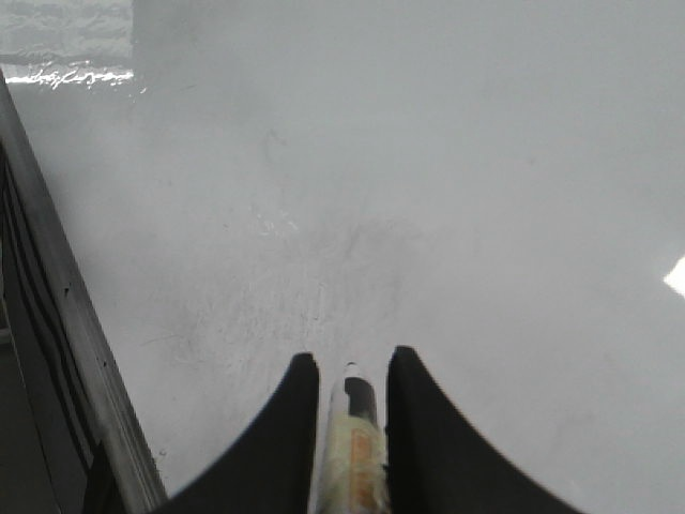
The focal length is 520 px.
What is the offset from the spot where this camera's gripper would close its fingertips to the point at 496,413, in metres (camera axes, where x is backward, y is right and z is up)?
(-0.111, 0.064, -0.041)

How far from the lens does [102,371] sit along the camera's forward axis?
11.57 inches

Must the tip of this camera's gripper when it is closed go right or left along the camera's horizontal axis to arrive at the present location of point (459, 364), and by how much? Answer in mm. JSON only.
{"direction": "right", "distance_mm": 51}

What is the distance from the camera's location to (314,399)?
0.300 feet

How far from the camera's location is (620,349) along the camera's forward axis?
0.226m

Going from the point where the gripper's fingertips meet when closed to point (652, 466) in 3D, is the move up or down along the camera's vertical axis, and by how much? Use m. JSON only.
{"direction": "down", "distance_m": 0.054}

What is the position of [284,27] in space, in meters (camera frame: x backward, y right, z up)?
(-0.373, -0.044, 0.155)

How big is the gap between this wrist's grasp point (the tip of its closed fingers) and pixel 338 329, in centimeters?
14.6

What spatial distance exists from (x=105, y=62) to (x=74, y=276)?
7.51 inches

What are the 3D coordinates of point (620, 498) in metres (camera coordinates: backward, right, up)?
(-0.205, 0.106, -0.098)

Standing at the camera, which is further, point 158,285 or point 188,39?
point 188,39

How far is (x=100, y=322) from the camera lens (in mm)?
311

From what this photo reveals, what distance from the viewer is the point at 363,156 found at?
11.91 inches

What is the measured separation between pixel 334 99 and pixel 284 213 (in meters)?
0.083

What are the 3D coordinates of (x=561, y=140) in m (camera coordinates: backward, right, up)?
(-0.271, 0.110, 0.054)

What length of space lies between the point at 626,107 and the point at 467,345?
0.482ft

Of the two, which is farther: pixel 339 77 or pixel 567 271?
pixel 339 77

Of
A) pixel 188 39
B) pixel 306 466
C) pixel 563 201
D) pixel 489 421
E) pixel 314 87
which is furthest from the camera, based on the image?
pixel 188 39

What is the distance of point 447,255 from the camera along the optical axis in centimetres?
26.4

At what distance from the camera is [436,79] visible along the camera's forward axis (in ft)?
1.019

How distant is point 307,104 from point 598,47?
16.9 centimetres

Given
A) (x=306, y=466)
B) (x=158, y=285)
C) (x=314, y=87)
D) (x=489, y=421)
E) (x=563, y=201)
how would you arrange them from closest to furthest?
(x=306, y=466)
(x=489, y=421)
(x=563, y=201)
(x=158, y=285)
(x=314, y=87)

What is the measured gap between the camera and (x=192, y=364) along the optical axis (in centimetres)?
27.8

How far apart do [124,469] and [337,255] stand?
15.0 centimetres

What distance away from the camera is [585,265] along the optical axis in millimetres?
243

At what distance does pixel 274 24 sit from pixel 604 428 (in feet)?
1.065

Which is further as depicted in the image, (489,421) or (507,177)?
(507,177)
